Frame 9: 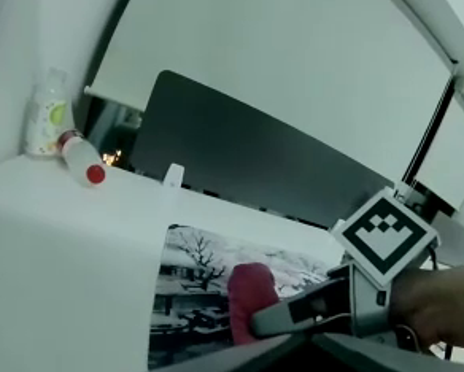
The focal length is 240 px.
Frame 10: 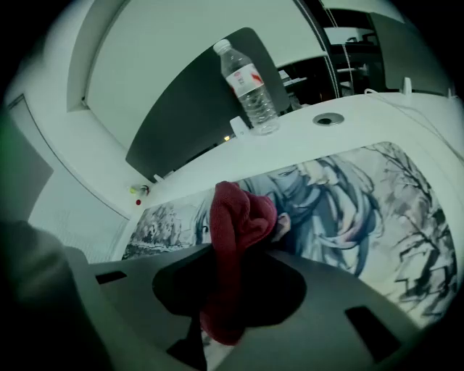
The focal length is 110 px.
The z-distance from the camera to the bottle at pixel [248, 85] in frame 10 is 164 mm.
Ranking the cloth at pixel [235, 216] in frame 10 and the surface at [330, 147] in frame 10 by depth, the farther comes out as the surface at [330, 147] in frame 10.
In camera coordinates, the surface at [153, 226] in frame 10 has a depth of 278 mm.
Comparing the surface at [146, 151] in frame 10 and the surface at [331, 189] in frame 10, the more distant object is the surface at [146, 151] in frame 10.
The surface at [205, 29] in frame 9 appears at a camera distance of 669 mm.
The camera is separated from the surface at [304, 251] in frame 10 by 78 mm.
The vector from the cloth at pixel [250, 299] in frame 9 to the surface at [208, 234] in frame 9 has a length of 221 mm.
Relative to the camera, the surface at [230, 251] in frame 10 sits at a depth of 87 mm.
